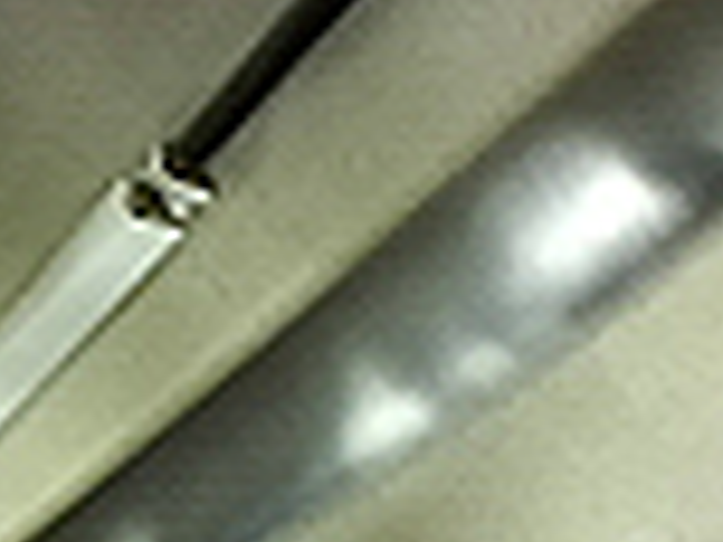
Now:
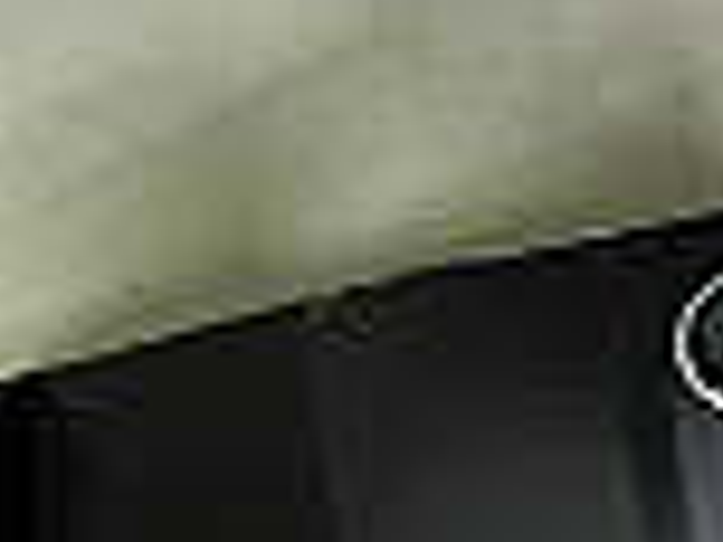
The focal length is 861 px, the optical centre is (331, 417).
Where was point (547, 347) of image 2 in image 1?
out of view
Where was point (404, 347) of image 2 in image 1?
out of view
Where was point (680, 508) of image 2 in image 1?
out of view
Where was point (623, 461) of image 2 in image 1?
out of view
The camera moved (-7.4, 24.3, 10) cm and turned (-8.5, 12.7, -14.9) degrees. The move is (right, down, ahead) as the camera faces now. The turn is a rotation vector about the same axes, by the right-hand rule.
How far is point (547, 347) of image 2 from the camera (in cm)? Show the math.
Same point in image 1: out of view, so can't triangulate
Depth by eye ≈ 33.2 cm
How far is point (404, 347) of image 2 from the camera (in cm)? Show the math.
Same point in image 1: out of view, so can't triangulate
Depth by eye ≈ 35.4 cm
